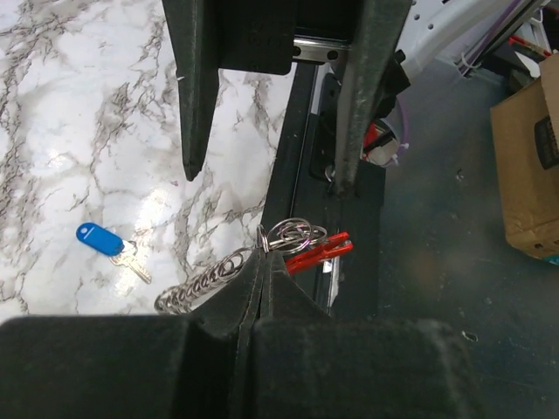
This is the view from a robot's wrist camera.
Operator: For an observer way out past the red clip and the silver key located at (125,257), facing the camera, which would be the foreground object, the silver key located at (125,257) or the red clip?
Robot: The silver key.
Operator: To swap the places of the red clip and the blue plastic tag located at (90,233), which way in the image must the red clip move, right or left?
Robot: Left.
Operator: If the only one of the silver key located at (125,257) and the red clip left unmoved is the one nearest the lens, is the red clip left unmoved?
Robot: Yes.
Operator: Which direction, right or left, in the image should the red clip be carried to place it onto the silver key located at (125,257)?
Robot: Left.
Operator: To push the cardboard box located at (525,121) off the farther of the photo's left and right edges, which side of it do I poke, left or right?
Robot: Right.
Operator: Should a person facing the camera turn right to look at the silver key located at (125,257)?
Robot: Yes.
